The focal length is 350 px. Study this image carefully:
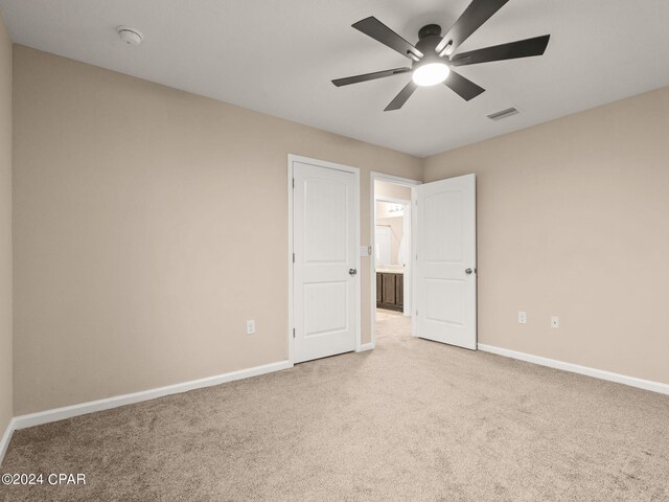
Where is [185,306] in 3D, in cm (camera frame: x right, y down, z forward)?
(-121, 46, 282)

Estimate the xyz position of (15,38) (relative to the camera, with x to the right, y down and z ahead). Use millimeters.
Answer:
(-1993, -1327, 2158)

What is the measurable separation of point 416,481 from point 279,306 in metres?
2.01

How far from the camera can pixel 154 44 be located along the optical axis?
2232 millimetres

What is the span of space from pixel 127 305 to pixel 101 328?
0.70 ft

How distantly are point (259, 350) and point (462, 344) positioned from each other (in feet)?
7.81

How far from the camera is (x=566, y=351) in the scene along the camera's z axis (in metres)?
3.33

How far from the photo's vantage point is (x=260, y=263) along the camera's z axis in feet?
10.7

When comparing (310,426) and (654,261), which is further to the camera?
(654,261)

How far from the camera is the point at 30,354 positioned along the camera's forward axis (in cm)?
223

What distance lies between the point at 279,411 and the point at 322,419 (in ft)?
1.08

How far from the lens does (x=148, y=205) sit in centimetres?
267

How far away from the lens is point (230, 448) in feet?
6.48

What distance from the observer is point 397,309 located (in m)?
6.77

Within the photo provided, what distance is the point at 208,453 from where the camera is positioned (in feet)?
6.31

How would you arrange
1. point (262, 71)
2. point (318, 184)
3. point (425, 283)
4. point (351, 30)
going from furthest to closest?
point (425, 283), point (318, 184), point (262, 71), point (351, 30)

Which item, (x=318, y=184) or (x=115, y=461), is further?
(x=318, y=184)

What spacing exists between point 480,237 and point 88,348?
3.92 meters

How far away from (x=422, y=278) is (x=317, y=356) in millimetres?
1772

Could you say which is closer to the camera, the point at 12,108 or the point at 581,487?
the point at 581,487

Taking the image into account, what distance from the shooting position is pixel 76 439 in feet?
6.75

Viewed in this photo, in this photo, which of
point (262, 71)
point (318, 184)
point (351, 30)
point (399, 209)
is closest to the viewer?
point (351, 30)

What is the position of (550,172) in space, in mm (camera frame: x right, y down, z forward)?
(2165, -791, 3469)
